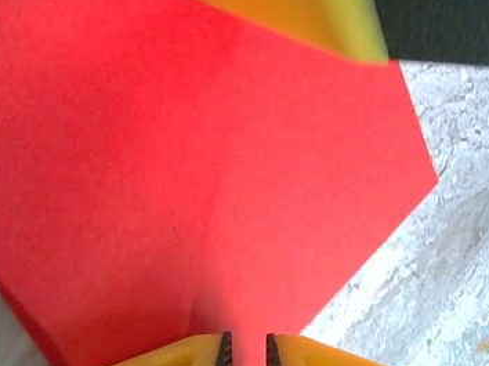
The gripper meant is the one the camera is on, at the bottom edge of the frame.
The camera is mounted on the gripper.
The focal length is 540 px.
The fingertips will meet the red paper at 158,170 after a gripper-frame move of 0.6 in left, 1.3 in up and 0.4 in forward.
